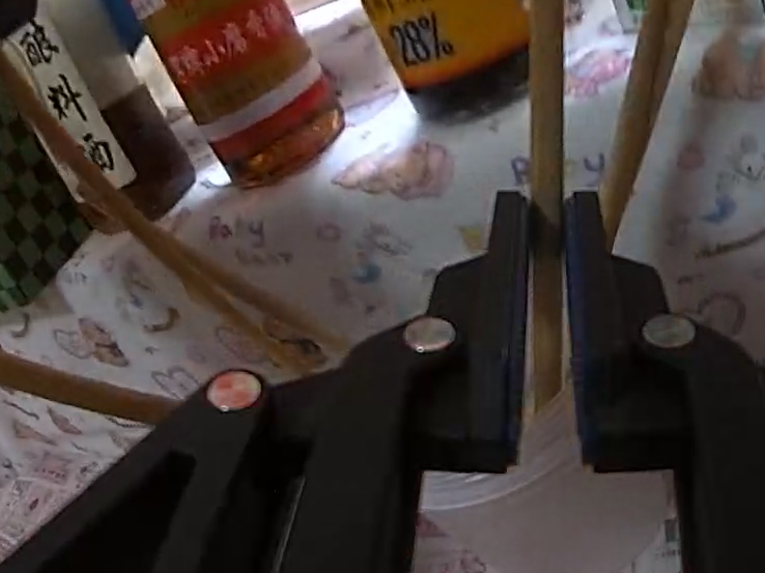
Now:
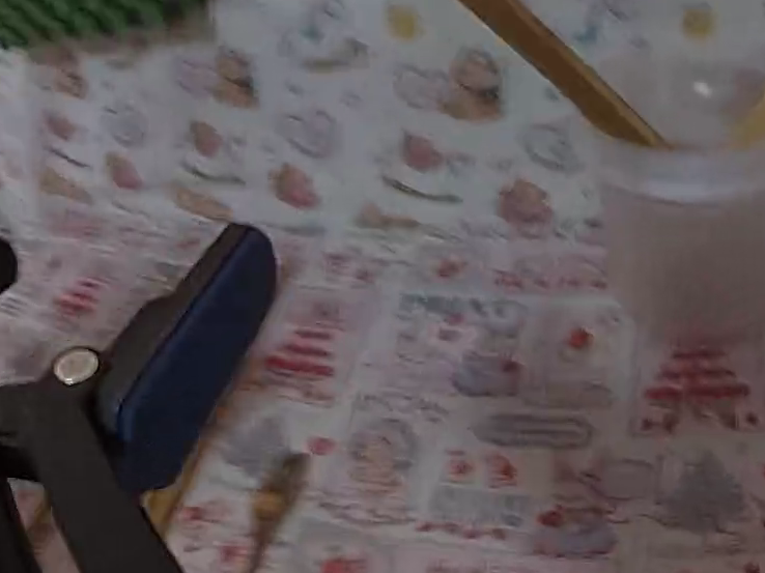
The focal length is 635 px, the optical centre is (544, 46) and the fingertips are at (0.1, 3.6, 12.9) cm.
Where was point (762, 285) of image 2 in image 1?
[631, 520]
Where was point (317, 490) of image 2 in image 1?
out of view
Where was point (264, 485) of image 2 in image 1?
out of view
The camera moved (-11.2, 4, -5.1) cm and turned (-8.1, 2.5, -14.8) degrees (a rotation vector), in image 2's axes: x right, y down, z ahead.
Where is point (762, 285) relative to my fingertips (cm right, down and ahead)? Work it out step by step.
Same point in image 1: (631, 520)
Lens distortion: too large to triangulate
Estimated depth ≈ 23.3 cm
Right of the camera ≈ 8.8 cm
Down from the camera ≈ 9.7 cm
From the fingertips = (right, down, depth) − fingertips = (8.8, 9.7, 23.3) − (0.1, 3.6, 12.9) = (8.7, 6.1, 10.4) cm
If I closed now, would that point be between the fingertips? no
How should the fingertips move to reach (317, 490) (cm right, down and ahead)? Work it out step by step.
Same point in image 1: out of view, so can't triangulate
Estimated depth ≈ 18.5 cm
Right of the camera ≈ -8.6 cm
Down from the camera ≈ 16.8 cm
From the fingertips = (right, down, depth) − fingertips = (-8.6, 16.8, 18.5) − (0.1, 3.6, 12.9) = (-8.7, 13.2, 5.6) cm
If I closed now, would that point be between the fingertips? no
